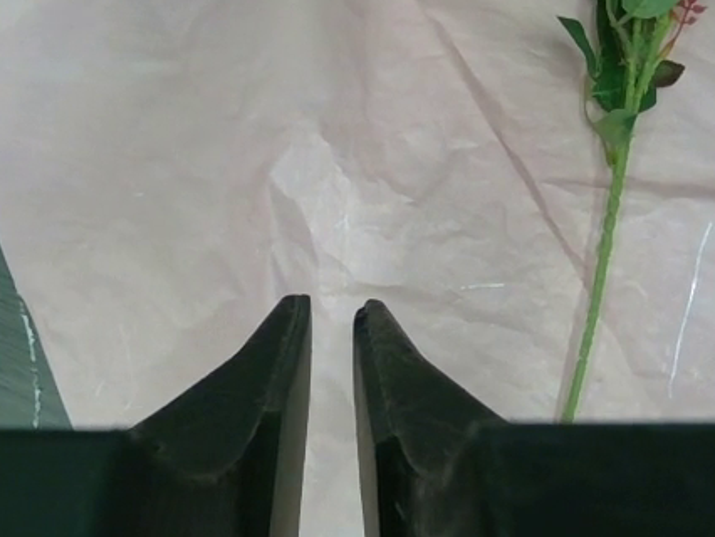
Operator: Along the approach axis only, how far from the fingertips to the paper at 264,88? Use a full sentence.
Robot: The approach-axis offset between the TCP and the paper at 264,88 is 9.3 inches.
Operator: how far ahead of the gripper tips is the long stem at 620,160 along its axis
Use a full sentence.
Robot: In the pointing direction, the distance still to close between the jaws and the long stem at 620,160 is 7.2 inches.
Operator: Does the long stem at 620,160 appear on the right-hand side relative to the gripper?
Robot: Yes.
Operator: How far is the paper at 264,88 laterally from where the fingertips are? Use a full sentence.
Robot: The left-right offset of the paper at 264,88 with respect to the end effector is 1.5 inches left.
